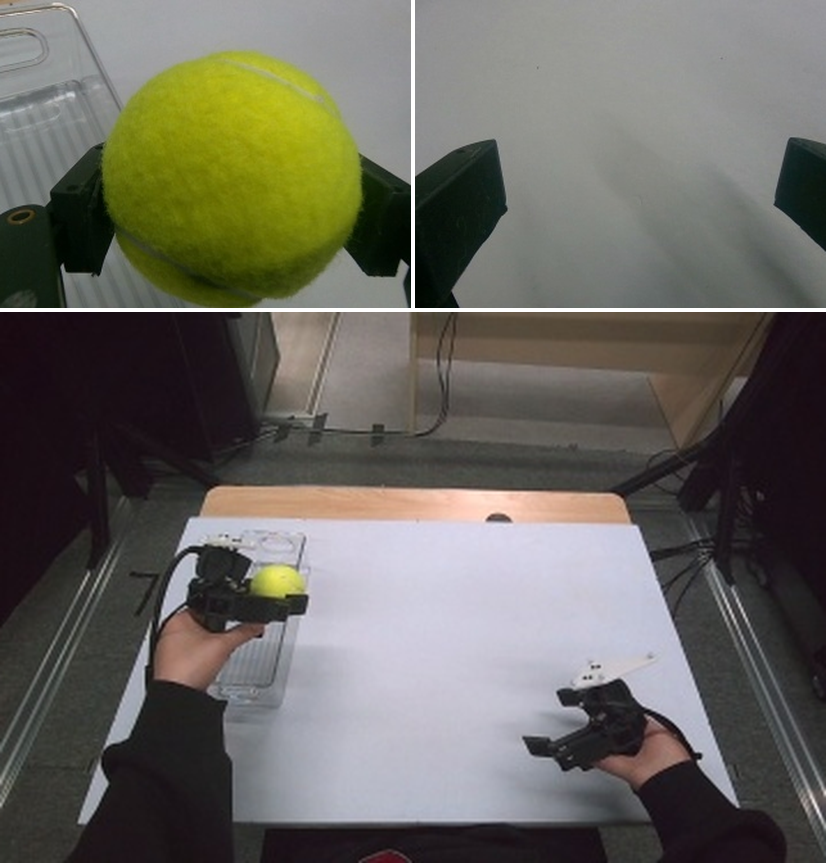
How much distance lies between the yellow-green tennis ball near 231,174 and the surface at 361,231, point to point? Reply in plain English.
I get 0.054 m.
Say whether the yellow-green tennis ball near 231,174 sits closer to the lens than the surface at 77,63 does.
yep
Say whether the surface at 4,154 sits closer to the lens than the surface at 111,86 does.
yep
Tell me the distance between the surface at 4,154 and the surface at 36,20. Reply in plain English.
Looks like 0.098 m.
Estimate how far from the lens the surface at 361,231 is. Reply in plain English.
That's 0.084 m.
distance from camera to the surface at 117,36? Reply in plain English.
Looks like 0.266 m.
